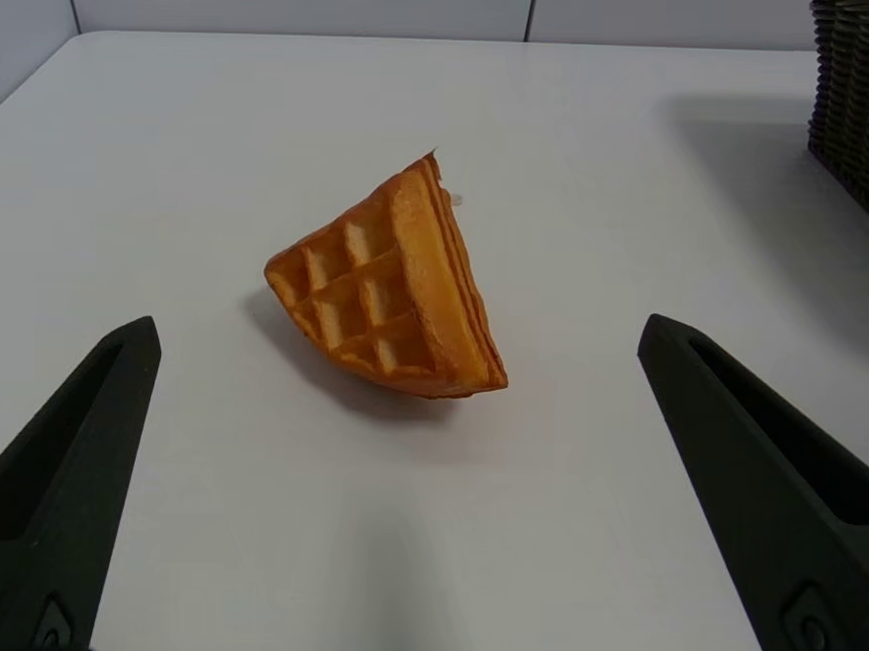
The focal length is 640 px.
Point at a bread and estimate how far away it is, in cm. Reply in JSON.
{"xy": [395, 287], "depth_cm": 22.8}
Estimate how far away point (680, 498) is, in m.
0.22
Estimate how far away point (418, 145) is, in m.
0.41
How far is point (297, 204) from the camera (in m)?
0.36
